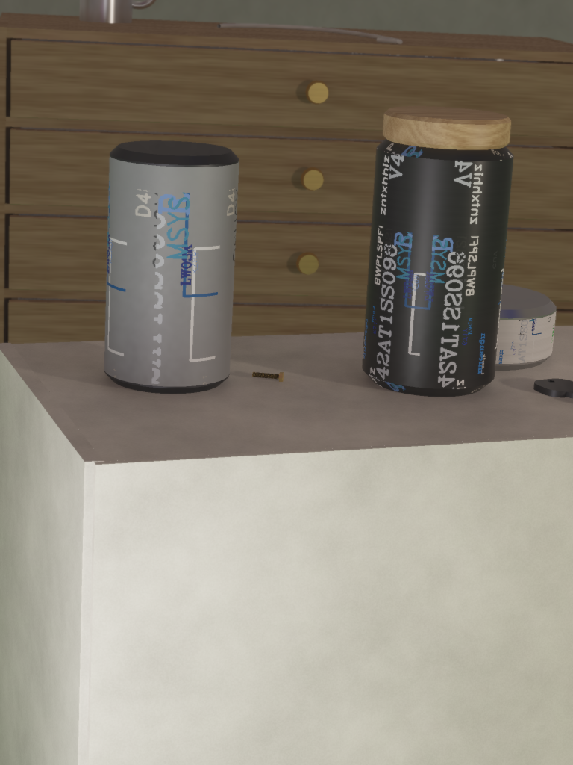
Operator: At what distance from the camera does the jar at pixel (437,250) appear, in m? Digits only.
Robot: 0.86
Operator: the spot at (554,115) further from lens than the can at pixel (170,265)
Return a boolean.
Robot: True
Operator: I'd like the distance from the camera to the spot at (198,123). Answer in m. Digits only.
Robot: 2.00
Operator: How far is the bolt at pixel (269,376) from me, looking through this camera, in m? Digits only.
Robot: 0.90
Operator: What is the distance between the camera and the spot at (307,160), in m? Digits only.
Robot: 2.03
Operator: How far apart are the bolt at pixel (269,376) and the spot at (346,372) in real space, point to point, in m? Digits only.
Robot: 0.05
